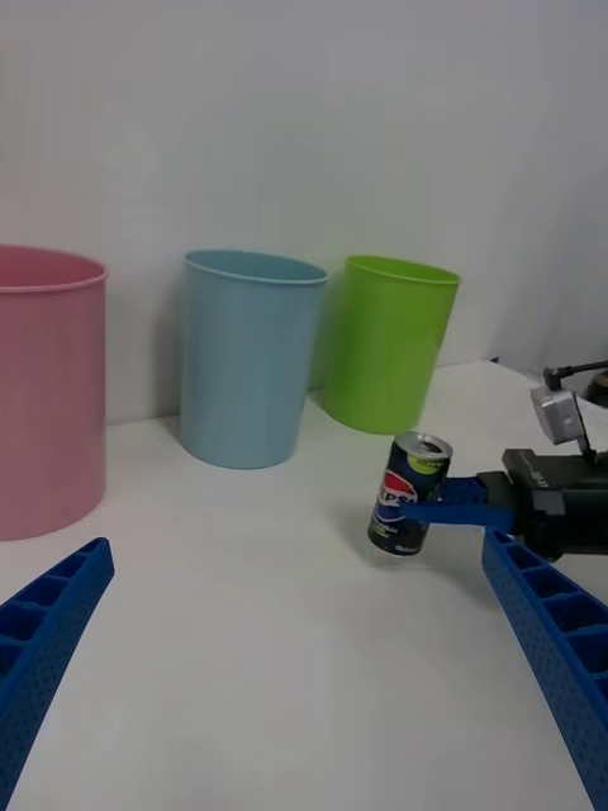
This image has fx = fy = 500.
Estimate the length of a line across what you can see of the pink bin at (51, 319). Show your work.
True size ≈ 24.8 cm
Edges: (53, 251), (53, 530)
Size in the image = 530 - 251 = 279 px
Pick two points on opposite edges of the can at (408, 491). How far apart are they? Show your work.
True size ≈ 10.7 cm
Edges: (391, 552), (426, 434)
Size in the image = sqrt((426 - 391)^2 + (552 - 434)^2) = 123 px
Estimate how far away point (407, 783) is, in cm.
28.0
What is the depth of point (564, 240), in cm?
98.9
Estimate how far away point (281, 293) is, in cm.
45.9
